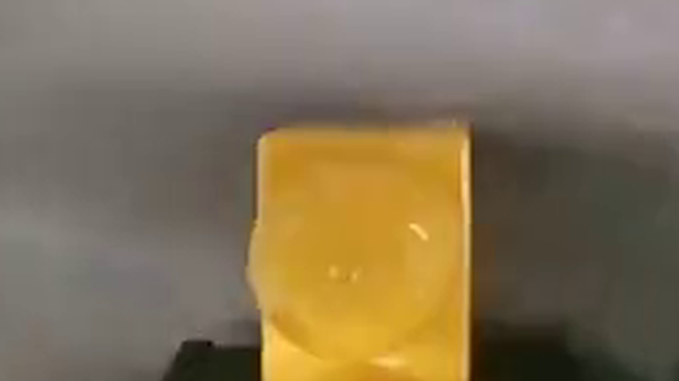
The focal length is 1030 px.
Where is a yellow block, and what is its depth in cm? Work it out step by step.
Position in the image: (363, 227)
Endpoints: (264, 365), (467, 365)
Span in the image = 467 - 264 = 203 px
True span: about 2.5 cm
Depth = focal length * true span / span in the image = 1030 * 2.5 / 203 = 12.7 cm
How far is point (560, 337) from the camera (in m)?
0.198
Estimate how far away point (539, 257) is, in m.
0.197
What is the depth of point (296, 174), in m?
0.126
